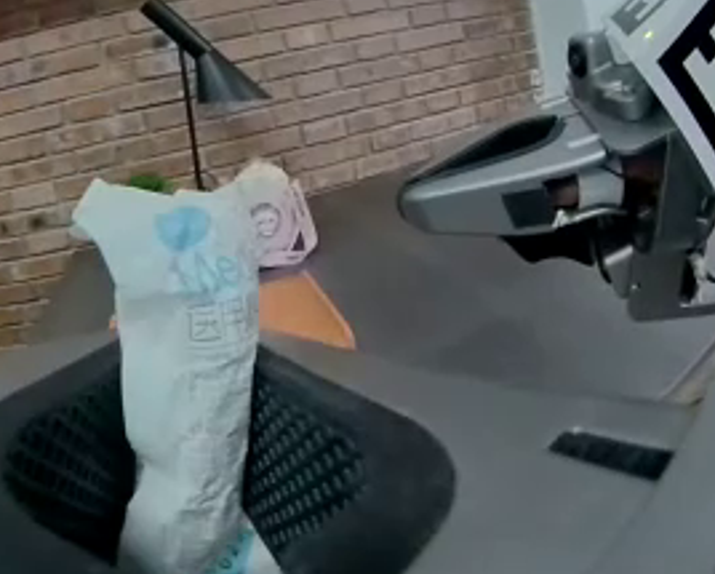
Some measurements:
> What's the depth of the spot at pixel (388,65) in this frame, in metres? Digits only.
0.986
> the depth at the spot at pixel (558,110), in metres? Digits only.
0.219
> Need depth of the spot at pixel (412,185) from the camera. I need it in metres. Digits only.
0.222
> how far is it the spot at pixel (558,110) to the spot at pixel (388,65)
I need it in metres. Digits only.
0.900
